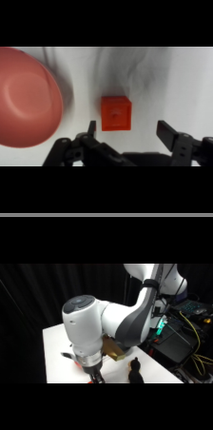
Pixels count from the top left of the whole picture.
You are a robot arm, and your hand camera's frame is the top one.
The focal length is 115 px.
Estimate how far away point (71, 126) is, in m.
0.265
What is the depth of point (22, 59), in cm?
19.8
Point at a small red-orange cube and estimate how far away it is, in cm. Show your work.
Location: (115, 113)
Edge pixels: (101, 113), (130, 113)
Size in the image = 130 − 101 = 29 px
Actual size ≈ 5.2 cm
Depth = focal length × actual size ÷ size in the image = 115 × 5.2 ÷ 29 = 20.6 cm
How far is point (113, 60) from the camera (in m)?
0.225
